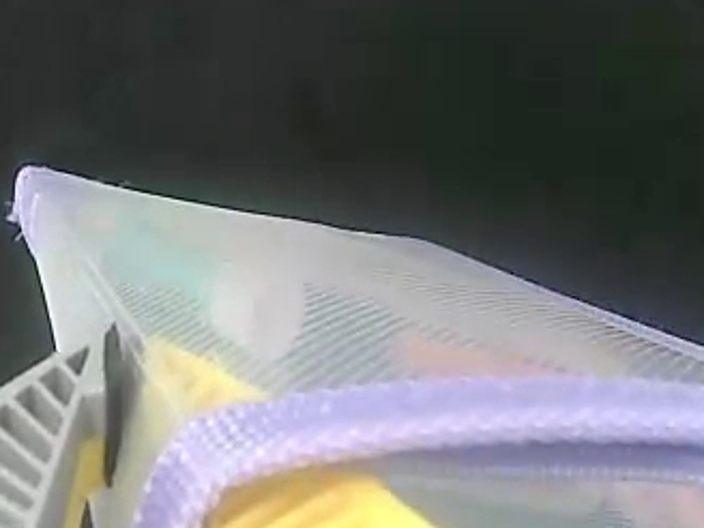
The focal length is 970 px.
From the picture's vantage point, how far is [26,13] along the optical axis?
289 mm

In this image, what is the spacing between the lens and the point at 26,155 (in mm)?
288

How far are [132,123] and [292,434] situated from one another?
0.214 metres

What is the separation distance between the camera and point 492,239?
333 mm

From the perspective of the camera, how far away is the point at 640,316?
34.7 cm

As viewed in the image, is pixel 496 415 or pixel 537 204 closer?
pixel 496 415

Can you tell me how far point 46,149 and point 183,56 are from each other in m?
0.053

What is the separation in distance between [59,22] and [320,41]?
85mm

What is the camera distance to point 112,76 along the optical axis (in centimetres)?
29.7

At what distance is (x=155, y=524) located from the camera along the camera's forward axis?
101 mm

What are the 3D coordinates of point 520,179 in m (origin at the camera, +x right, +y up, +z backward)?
(0.056, 0.029, -0.336)

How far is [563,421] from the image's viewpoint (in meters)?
0.119

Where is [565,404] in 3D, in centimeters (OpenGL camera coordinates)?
(2.5, -1.6, -12.1)

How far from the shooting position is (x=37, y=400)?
0.117 metres

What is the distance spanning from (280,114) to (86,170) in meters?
0.065

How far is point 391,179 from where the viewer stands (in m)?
0.323

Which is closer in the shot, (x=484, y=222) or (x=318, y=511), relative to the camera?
(x=318, y=511)

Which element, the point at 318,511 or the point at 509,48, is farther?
the point at 509,48

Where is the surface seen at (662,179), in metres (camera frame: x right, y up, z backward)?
(0.105, 0.030, -0.350)

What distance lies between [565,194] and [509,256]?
29 millimetres

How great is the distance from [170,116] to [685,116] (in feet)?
0.587
